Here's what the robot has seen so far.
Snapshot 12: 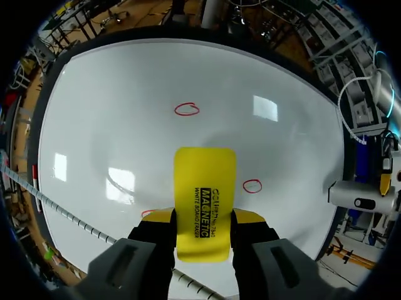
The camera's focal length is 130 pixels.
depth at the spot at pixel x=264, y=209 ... 19.2 centimeters
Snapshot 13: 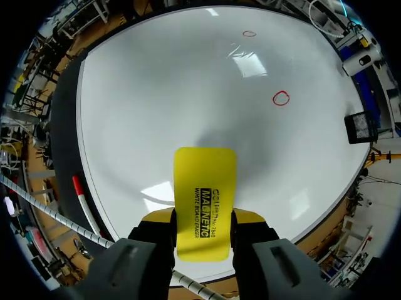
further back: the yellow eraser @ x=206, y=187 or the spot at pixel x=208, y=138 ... the spot at pixel x=208, y=138
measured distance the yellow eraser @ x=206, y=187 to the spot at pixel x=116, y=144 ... 15.5 centimeters
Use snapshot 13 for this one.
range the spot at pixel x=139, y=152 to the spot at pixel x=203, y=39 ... 22.4 centimeters
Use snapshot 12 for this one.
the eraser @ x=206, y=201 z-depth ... 9.2 centimeters
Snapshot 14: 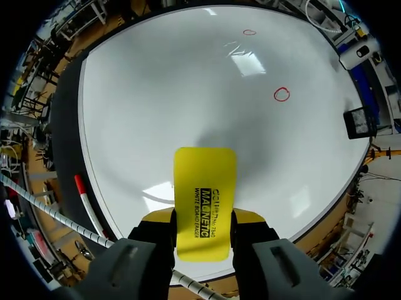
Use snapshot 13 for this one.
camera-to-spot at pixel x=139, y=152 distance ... 16.6 centimeters
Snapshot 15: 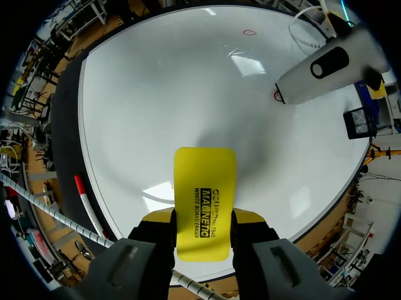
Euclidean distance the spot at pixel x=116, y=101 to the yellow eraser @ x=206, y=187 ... 19.4 centimeters
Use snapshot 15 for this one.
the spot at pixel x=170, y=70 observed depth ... 17.2 centimeters
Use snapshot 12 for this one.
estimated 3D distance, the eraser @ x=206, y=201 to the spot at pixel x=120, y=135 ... 15.6 centimeters
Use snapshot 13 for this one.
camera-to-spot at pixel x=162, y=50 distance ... 17.1 centimeters
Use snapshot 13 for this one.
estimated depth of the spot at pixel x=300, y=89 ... 17.7 centimeters
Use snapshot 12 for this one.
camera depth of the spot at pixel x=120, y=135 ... 16.5 centimeters
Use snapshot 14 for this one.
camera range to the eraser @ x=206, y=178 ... 9.3 centimeters
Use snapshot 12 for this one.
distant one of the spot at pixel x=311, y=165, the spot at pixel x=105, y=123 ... the spot at pixel x=311, y=165
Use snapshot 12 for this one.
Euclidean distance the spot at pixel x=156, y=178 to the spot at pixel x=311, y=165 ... 30.0 centimeters
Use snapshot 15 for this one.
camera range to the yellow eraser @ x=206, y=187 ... 9.2 centimeters
